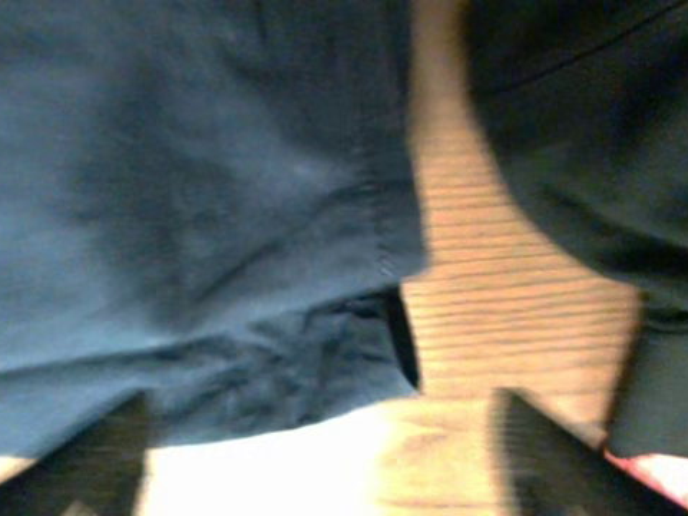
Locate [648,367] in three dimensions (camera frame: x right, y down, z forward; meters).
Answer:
(0.120, 0.043, 0.188)

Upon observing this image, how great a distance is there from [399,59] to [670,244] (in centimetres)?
11.0

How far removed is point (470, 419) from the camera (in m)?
0.203

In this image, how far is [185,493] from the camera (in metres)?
0.208

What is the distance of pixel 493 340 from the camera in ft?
0.613

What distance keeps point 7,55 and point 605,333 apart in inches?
8.82

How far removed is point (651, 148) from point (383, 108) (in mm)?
79

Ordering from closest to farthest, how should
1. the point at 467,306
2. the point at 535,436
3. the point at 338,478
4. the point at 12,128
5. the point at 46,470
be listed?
the point at 46,470 → the point at 535,436 → the point at 12,128 → the point at 467,306 → the point at 338,478

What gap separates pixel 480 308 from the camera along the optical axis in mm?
180

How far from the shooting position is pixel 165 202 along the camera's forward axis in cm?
14.9

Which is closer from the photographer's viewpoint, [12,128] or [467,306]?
[12,128]

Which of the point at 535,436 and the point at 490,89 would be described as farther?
the point at 490,89

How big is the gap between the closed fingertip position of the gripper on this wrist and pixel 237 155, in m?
0.089

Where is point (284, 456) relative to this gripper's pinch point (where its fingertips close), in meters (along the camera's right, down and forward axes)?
(-0.022, 0.053, 0.108)

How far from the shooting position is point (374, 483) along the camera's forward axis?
215 millimetres

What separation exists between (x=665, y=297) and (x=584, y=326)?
0.029 meters

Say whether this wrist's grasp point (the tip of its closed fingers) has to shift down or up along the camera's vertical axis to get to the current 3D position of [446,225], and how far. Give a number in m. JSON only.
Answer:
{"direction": "up", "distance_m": 0.046}

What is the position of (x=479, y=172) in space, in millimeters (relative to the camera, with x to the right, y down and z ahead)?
(45, -29, 157)

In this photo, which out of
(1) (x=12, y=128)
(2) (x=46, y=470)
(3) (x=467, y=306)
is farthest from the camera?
(3) (x=467, y=306)

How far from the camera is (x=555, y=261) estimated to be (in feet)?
0.572

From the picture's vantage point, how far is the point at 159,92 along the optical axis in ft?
0.435

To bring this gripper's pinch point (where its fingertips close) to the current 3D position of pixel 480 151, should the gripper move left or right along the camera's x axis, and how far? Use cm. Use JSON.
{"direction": "right", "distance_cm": 4.9}

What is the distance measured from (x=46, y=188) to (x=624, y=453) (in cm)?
25.2

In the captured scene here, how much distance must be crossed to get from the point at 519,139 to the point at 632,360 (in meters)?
0.113

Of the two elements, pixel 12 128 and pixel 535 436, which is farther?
pixel 12 128

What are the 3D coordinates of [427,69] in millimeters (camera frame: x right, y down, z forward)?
(25, -57, 142)

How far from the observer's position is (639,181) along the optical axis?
0.145 meters
